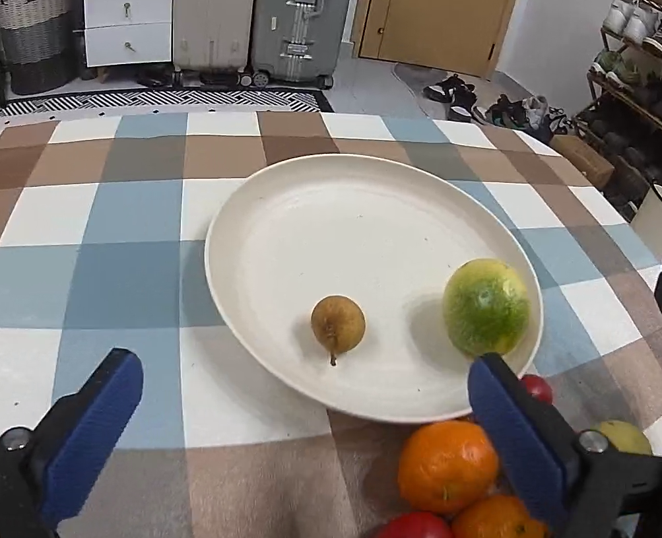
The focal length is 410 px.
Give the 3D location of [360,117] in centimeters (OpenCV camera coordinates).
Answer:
(3.2, -15.7, 40.1)

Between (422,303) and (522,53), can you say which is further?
(522,53)

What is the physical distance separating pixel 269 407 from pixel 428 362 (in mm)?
86

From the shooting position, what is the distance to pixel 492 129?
46.0 centimetres

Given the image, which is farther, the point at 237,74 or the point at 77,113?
the point at 237,74

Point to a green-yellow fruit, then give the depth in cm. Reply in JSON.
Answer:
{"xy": [486, 307], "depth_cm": 18.5}

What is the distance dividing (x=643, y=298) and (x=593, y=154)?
54.36 inches

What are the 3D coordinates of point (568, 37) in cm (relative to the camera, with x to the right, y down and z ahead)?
(134.9, -123.5, 169.8)

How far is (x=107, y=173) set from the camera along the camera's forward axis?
0.891 ft

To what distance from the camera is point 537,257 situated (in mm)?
295

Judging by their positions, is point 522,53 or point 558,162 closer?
point 558,162

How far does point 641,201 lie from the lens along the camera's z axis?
117.8cm

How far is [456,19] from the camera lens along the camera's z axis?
78.47 inches

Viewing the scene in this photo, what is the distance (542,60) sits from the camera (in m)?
1.94

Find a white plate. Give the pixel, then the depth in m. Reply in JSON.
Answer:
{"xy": [356, 194], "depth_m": 0.291}

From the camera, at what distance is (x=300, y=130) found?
0.36 metres

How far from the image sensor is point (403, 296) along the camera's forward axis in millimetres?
238

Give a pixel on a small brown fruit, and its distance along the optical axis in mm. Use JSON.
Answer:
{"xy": [337, 323], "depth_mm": 187}

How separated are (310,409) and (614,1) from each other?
1.82 meters

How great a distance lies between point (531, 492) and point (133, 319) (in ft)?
0.64
